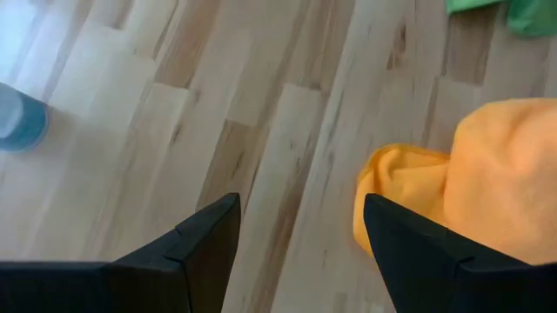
**For the TCP to reach the green cloth at (538, 22), what translation is needed in the TCP frame? Reply in plain English.**
The arm brings its fingertips to the green cloth at (538, 22) by translating the gripper 0.221 metres to the right, 0.085 metres up and 0.184 metres forward.

**How far would the fingers have to move in a straight line to touch the orange cloth at (482, 190)? Reply in plain English.**
The orange cloth at (482, 190) is located 0.167 metres from the end effector's fingertips.

